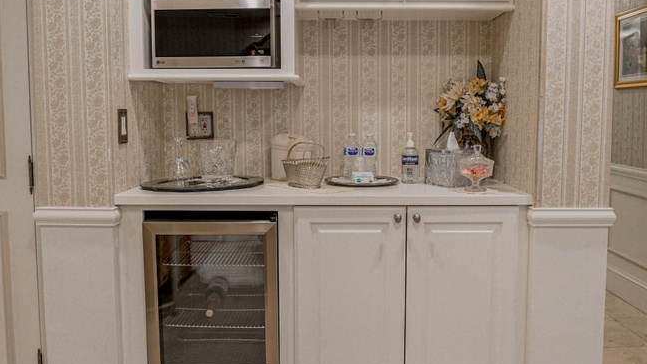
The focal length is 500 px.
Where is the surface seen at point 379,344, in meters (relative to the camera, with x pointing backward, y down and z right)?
(-2.07, 0.66, 0.23)

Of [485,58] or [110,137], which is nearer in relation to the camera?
[110,137]

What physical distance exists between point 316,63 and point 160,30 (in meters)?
0.76

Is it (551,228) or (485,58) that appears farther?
(485,58)

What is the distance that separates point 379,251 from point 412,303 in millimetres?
254

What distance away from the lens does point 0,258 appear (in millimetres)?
2174

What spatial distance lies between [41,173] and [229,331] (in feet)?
3.23

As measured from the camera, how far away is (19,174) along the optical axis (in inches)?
83.9

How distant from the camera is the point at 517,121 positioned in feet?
6.94

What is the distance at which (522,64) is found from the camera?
2.06 m

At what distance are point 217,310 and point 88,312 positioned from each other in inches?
19.9

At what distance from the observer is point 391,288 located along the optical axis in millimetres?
2040

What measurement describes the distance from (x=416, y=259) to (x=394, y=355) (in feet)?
1.34

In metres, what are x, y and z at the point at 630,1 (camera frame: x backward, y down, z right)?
(-3.67, -1.36, 2.32)

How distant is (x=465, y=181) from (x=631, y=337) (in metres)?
1.76

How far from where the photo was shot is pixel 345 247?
6.64 feet

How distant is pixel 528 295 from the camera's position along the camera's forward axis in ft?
6.63

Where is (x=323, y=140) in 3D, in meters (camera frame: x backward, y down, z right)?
(-2.51, -0.21, 0.00)

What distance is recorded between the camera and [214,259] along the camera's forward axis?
6.82ft

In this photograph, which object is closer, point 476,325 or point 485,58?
point 476,325

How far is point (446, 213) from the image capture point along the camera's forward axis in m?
1.99
